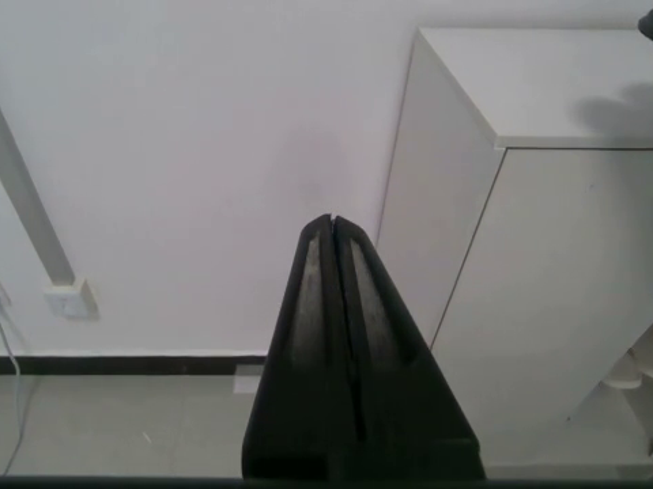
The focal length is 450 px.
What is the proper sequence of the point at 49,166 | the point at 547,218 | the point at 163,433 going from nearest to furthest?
the point at 547,218 → the point at 49,166 → the point at 163,433

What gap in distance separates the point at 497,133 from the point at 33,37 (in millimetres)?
625

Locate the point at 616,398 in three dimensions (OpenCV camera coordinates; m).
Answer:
(0.644, 0.344, 1.025)

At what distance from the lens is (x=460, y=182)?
1.577 feet

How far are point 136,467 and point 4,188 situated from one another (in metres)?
0.676

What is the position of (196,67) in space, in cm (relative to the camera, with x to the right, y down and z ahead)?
(-19.1, -26.0, 64.2)

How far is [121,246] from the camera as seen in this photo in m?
0.852

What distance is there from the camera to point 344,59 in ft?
2.157

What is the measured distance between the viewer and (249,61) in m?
0.645

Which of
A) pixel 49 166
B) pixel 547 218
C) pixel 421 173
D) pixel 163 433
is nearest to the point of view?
pixel 547 218

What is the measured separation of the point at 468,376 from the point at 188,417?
28.72 inches

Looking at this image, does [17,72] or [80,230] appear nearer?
[17,72]

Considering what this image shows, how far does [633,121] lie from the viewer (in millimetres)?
413

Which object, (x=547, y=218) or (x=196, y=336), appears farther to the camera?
(x=196, y=336)

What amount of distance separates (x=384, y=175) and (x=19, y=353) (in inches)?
39.02

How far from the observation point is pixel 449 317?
544mm

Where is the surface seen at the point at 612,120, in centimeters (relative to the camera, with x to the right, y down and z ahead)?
(25.4, -11.1, 41.3)

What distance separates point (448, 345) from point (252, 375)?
70.4 cm

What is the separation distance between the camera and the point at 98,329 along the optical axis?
1.020 meters

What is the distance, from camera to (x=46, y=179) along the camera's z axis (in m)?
0.742

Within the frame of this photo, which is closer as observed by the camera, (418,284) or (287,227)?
(418,284)

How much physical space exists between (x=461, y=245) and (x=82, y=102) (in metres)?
0.588

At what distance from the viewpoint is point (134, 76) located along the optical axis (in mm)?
642
